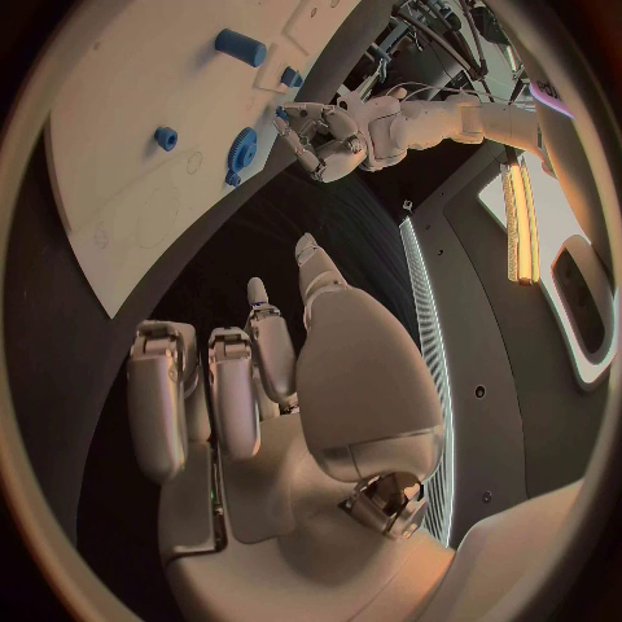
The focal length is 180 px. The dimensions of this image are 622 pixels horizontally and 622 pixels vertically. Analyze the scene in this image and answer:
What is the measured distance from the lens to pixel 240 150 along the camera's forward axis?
21.2 centimetres

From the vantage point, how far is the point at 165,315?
0.259m

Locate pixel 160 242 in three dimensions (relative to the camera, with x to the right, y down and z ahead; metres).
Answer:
(-0.187, -0.069, 0.170)

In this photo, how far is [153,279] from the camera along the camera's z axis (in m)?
0.211

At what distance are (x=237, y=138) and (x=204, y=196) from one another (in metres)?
0.086

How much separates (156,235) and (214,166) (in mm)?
110

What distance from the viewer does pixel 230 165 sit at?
0.220 metres

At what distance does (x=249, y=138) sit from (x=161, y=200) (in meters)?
0.155

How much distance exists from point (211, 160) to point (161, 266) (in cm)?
15.8

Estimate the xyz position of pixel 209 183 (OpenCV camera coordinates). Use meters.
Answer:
(-0.143, -0.149, 0.207)

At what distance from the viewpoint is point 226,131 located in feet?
0.533

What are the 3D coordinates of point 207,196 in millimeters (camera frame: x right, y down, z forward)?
(-155, -144, 226)

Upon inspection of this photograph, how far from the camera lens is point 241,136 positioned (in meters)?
0.195

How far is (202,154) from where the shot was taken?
0.506 feet

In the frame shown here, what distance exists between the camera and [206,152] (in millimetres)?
157

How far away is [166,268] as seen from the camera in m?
0.243
